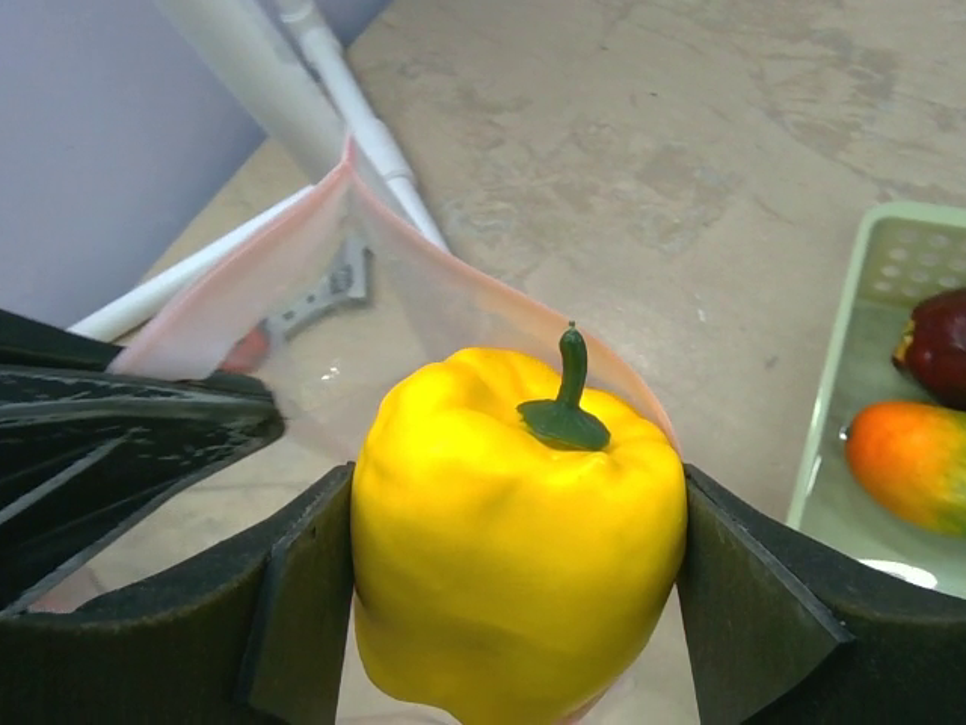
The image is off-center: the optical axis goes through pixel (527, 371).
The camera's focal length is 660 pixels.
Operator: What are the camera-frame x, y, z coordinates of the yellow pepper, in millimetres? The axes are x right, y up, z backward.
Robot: (-1, -22, -116)
